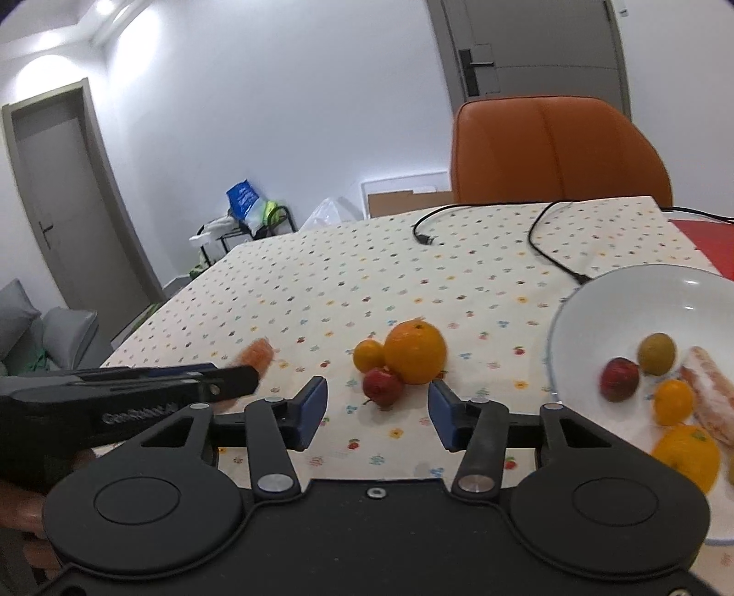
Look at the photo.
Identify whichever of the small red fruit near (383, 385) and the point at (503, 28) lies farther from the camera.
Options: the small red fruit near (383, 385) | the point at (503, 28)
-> the point at (503, 28)
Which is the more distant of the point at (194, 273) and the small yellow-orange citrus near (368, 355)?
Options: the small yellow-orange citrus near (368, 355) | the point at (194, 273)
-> the point at (194, 273)
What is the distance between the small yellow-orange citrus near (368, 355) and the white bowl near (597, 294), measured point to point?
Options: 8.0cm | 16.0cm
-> 16.0cm
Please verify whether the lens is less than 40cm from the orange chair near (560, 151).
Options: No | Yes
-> No
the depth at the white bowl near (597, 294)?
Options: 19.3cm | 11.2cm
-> 19.3cm
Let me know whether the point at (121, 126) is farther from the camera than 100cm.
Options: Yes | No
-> Yes
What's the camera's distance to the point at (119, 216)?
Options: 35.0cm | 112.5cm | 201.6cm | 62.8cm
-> 201.6cm
